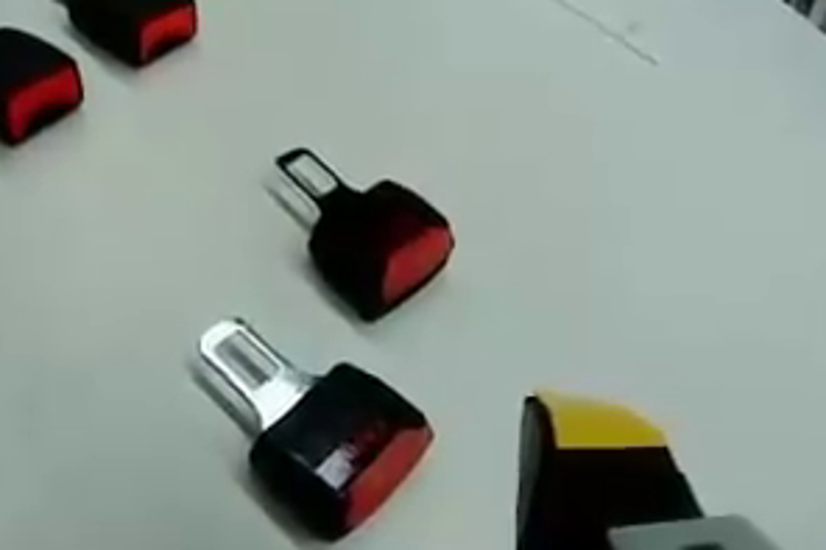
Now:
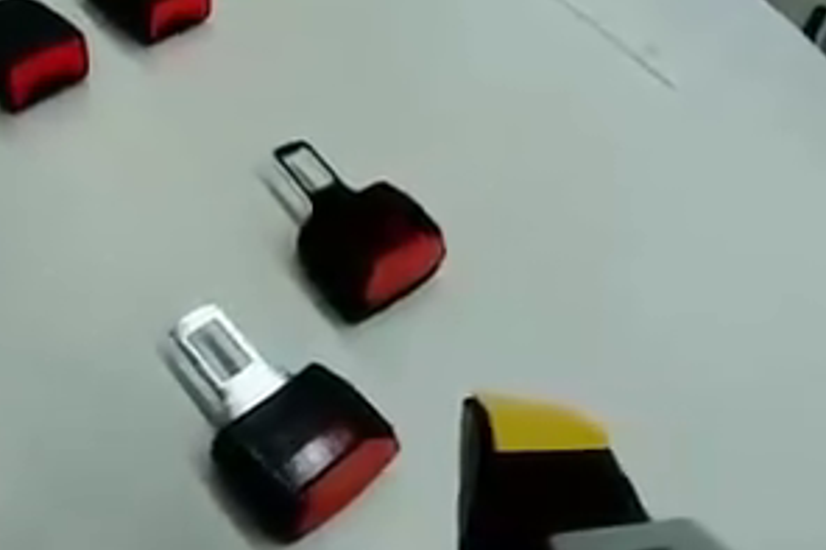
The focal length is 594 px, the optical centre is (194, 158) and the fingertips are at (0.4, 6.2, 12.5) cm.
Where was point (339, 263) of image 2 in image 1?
[352, 264]
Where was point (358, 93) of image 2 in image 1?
[349, 96]
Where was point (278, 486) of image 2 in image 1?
[322, 485]
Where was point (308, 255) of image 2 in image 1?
[320, 259]
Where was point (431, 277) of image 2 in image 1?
[442, 269]
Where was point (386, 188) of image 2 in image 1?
[391, 186]
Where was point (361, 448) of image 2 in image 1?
[397, 440]
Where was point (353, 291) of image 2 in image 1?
[369, 289]
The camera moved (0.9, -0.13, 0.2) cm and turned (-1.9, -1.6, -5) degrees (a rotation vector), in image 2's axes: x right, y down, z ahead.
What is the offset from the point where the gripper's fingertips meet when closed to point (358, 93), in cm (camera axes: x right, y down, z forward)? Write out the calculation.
Same point in image 1: (349, 96)
Lens distortion: small
With the camera's turn undone = (349, 96) rotated by (1.9, 1.6, 5) degrees = (373, 90)
Parallax in x = 373 - 358 = 15 px
Pixels from centre = 373 - 194 = 179 px
Depth = (focal length × move right - pixels from centre × move ahead) / parallax = (594 × 0.9 - 179 × 0.2) / 15 = (534.6 - 35.8) / 15 = 498.8 / 15 = 33.3 cm
Right of the camera ≈ 9.5 cm
Down from the camera ≈ -3.7 cm
Offset = (right, down, depth) - fingertips = (9.5, -3.7, 33.3) - (0.4, 6.2, 12.5) = (9.1, -9.9, 20.8) cm
Is that point where the fingertips would close? no
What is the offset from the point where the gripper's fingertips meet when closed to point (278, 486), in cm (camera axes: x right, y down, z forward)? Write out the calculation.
Same point in image 1: (322, 485)
Lens distortion: too large to triangulate
Depth by eye ≈ 16.2 cm
Right of the camera ≈ 2.6 cm
Down from the camera ≈ 10.1 cm
Offset = (right, down, depth) - fingertips = (2.6, 10.1, 16.2) - (0.4, 6.2, 12.5) = (2.2, 3.9, 3.7) cm
Is that point where the fingertips would close? no
